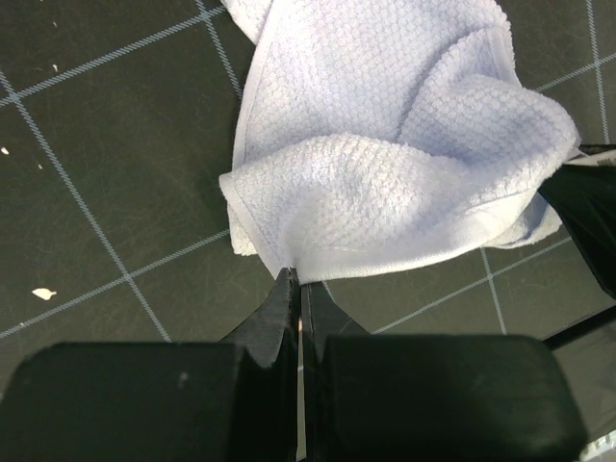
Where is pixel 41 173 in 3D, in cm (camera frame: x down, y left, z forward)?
(-3.2, 14.2, 19.9)

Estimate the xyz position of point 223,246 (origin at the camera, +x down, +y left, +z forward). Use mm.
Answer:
(8, 51, 227)

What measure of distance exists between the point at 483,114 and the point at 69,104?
20.6 centimetres

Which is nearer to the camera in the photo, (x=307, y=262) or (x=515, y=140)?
(x=307, y=262)

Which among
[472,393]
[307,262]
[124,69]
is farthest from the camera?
[124,69]

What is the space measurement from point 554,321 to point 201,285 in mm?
263

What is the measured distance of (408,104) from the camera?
20.9 cm

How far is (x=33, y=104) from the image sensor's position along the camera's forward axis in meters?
0.190

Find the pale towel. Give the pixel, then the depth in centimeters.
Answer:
(385, 173), 15.7 centimeters

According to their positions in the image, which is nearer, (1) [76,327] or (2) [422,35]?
(2) [422,35]

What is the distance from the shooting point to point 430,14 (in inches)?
7.82

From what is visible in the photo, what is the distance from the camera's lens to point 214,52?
19.8 centimetres

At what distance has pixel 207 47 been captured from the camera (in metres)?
0.197

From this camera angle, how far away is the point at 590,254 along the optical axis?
0.191m

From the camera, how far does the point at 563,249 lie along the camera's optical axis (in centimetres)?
27.0

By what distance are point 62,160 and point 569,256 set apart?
1.096 feet

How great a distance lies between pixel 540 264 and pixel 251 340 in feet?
0.857

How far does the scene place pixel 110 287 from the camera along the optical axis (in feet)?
0.727
